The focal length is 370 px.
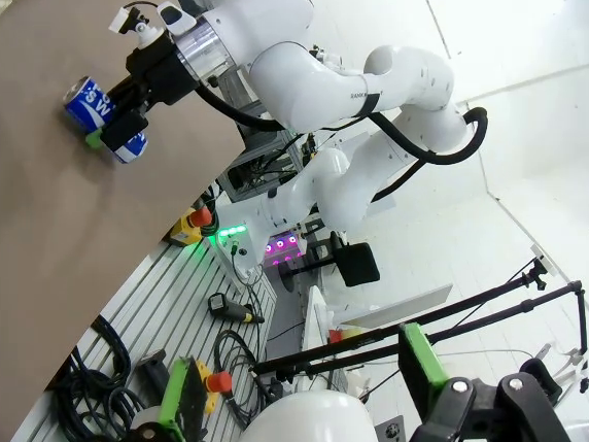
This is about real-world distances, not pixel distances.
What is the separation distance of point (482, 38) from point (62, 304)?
201.03 inches

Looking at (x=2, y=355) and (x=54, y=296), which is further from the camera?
(x=54, y=296)

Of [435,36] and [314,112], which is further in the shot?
[435,36]

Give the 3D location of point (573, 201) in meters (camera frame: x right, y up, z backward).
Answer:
(3.336, 0.295, -3.584)

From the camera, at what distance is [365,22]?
4236 millimetres

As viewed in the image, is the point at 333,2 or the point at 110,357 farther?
the point at 333,2

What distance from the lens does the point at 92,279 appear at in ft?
1.269

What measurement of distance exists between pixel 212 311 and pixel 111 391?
16.41 inches

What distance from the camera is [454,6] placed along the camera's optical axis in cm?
387.3

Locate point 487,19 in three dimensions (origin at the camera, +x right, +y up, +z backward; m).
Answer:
(2.456, 2.618, -3.829)

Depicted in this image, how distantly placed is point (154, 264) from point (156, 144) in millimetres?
249

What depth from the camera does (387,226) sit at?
201.24 inches

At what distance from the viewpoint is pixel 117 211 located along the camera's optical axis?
0.472 metres

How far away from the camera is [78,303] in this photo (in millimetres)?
355

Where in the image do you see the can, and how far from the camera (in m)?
(104, 120), 0.410 m

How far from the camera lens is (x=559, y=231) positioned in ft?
10.801

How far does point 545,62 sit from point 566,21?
2.398ft

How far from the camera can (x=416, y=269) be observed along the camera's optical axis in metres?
3.989
